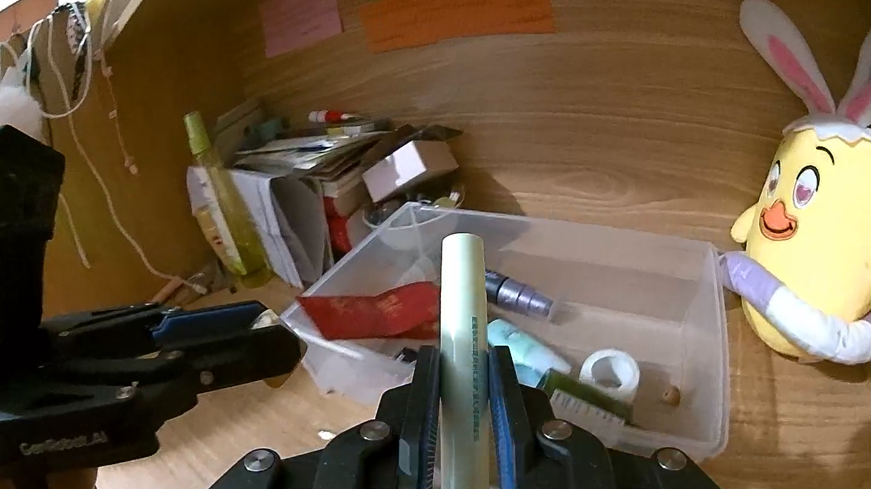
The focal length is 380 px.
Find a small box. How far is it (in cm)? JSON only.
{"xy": [420, 160], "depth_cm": 34.1}
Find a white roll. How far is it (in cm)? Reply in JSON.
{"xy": [612, 371], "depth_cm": 21.9}
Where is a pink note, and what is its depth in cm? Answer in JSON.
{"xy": [301, 14], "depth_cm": 36.5}
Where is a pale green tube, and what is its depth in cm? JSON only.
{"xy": [464, 434], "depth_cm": 10.8}
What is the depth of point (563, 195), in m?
0.372
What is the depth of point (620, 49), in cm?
26.4
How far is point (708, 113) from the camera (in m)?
0.258
